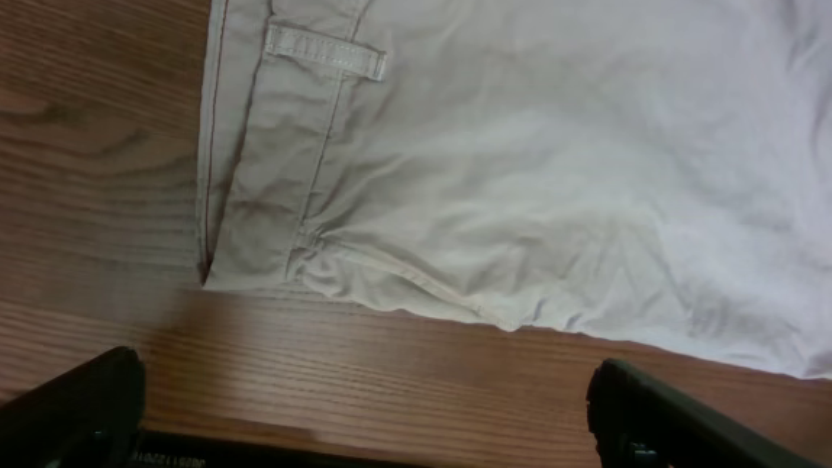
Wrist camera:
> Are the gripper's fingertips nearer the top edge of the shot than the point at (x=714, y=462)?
yes
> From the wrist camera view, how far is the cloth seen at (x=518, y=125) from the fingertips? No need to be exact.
0.18 m
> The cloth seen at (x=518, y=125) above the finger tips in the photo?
yes
